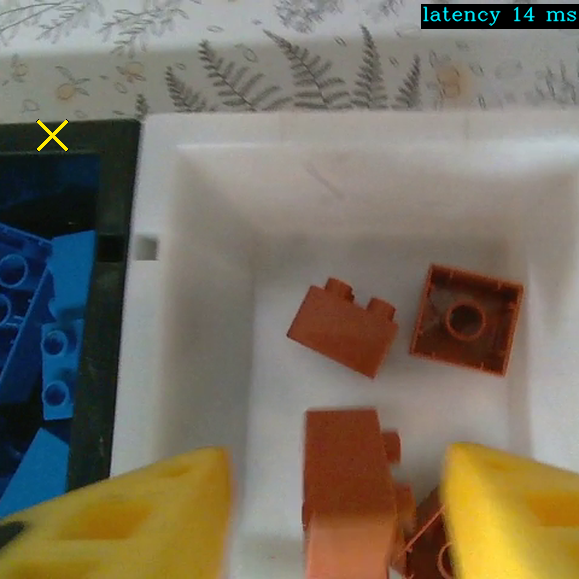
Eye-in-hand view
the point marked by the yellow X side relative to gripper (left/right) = left
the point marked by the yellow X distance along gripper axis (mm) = 61
